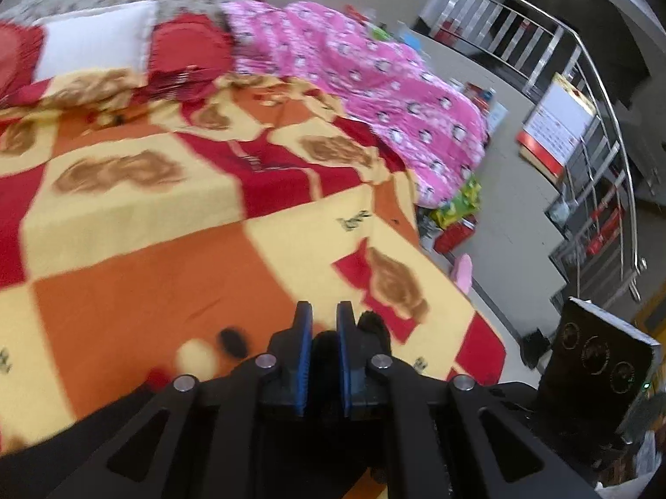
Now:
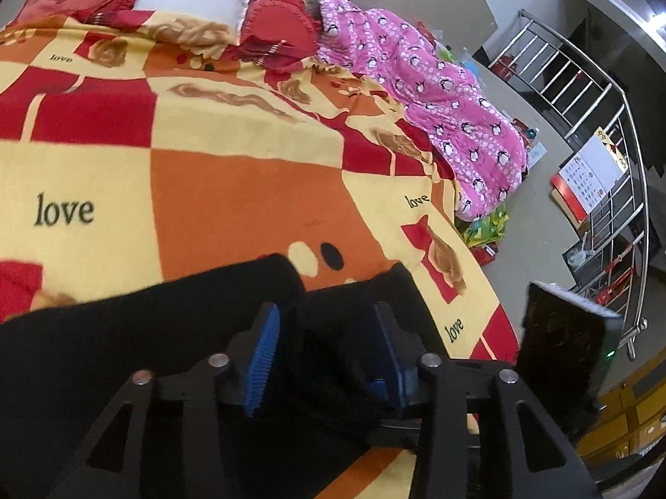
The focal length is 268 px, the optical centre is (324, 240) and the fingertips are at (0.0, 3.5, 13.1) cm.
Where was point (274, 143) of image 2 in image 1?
[146, 226]
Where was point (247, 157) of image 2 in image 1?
[120, 255]
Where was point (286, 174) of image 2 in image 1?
[170, 256]
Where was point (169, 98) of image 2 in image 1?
[37, 212]
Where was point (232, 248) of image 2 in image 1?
[123, 369]
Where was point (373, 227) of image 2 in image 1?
[291, 282]
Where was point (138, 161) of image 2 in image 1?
[21, 300]
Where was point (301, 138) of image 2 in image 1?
[179, 205]
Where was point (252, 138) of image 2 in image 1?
[121, 230]
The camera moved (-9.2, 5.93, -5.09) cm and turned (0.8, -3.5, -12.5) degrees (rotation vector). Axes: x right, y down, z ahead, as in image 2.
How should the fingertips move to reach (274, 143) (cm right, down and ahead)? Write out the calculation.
Same point in image 1: (146, 226)
Lens distortion: too large to triangulate
Depth by eye ≈ 27.1 cm
Right of the camera ≈ -5.4 cm
Down from the camera ≈ -10.4 cm
Offset = (right, down, depth) - fingertips = (-5.4, -10.4, 27.1) - (0.0, 3.5, 13.1) = (-5.4, -13.9, 14.0) cm
Between the fingers? no
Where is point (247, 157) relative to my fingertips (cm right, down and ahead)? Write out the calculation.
Same point in image 1: (120, 255)
Lens distortion: too large to triangulate
Depth by eye ≈ 24.8 cm
Right of the camera ≈ -7.6 cm
Down from the camera ≈ -8.1 cm
Offset = (right, down, depth) - fingertips = (-7.6, -8.1, 24.8) - (0.0, 3.5, 13.1) = (-7.6, -11.6, 11.7) cm
Between the fingers? no
